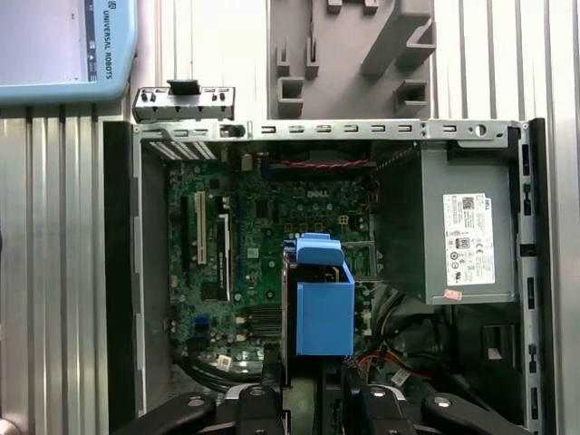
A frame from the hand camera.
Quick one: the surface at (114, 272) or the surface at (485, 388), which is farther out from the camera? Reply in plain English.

Comparing how far the surface at (485, 388) and the surface at (114, 272) are from the camera, the farther is the surface at (485, 388).

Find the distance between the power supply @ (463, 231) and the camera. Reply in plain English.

From the lens, the power supply @ (463, 231) is about 30.5 centimeters away.

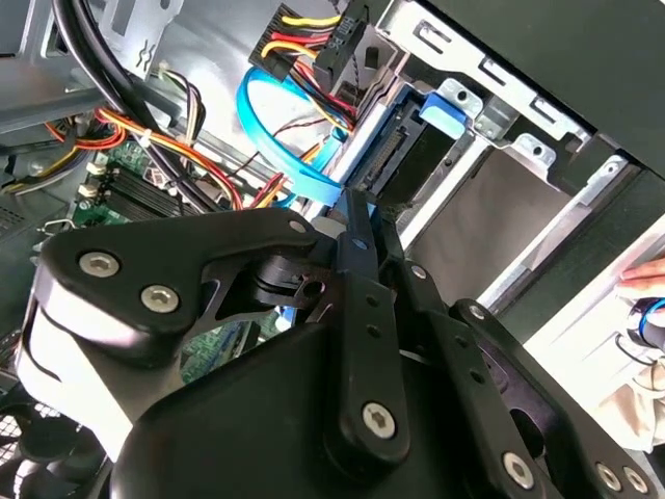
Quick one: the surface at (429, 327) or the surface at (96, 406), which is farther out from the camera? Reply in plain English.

Comparing how far the surface at (96, 406) and the surface at (429, 327) are from the camera, the farther is the surface at (429, 327).

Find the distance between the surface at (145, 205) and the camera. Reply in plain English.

From the lens, the surface at (145, 205) is about 32.0 centimeters away.

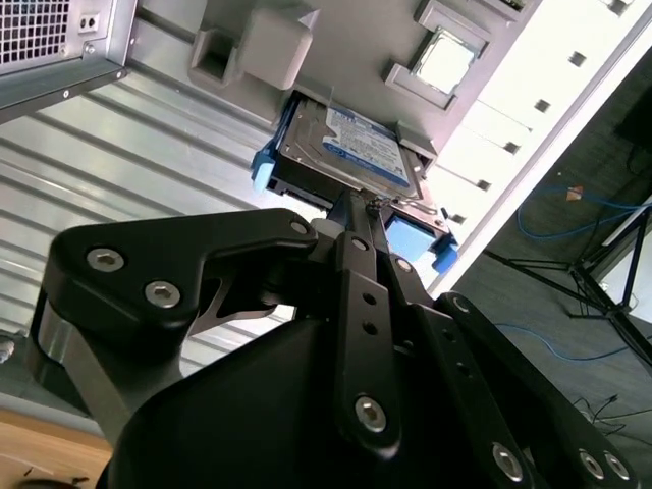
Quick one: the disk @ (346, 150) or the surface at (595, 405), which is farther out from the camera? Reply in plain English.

Comparing how far the surface at (595, 405) and the disk @ (346, 150) are from the camera, the farther is the surface at (595, 405).

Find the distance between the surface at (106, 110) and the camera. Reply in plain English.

From the lens, the surface at (106, 110) is about 34.6 centimeters away.

